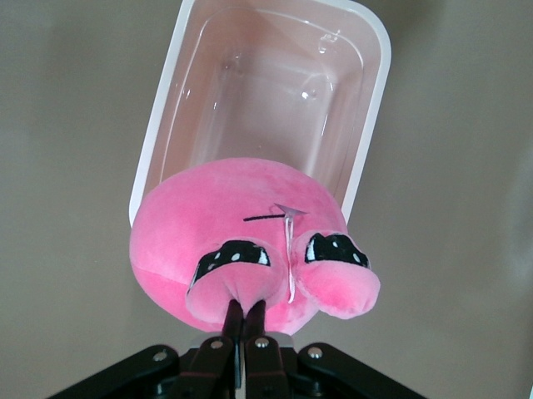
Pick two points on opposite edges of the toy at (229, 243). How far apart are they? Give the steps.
Real span ≈ 16.0 cm
Edge pixels: (131, 240), (358, 249)
Apparent span = sqrt((358 - 131)^2 + (249 - 240)^2) = 227 px
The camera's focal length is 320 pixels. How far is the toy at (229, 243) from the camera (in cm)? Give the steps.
Depth = focal length * real span / apparent span = 320 * 16.0 / 227 = 22.6 cm
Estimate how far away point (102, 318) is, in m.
0.494
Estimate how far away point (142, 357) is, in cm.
10.9
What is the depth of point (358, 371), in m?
0.099
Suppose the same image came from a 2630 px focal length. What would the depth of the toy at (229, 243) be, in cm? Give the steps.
Depth = focal length * real span / apparent span = 2630 * 16.0 / 227 = 185.4 cm
